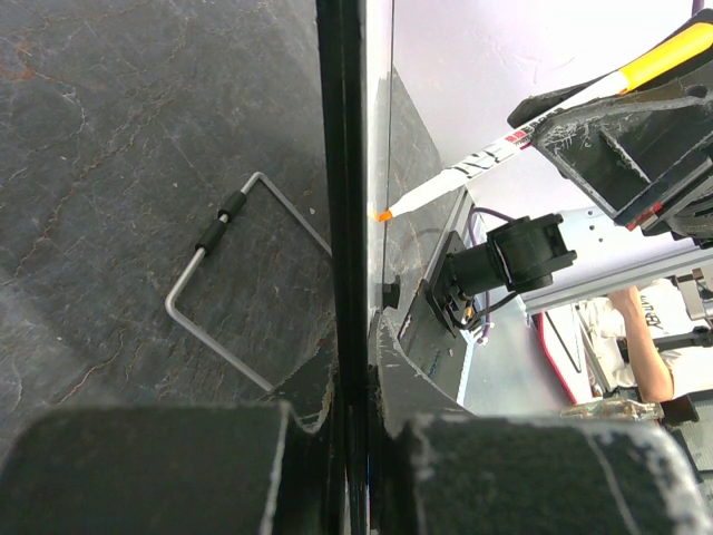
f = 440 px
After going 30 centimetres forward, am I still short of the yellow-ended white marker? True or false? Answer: False
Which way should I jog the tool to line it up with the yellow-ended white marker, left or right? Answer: I'd say right.
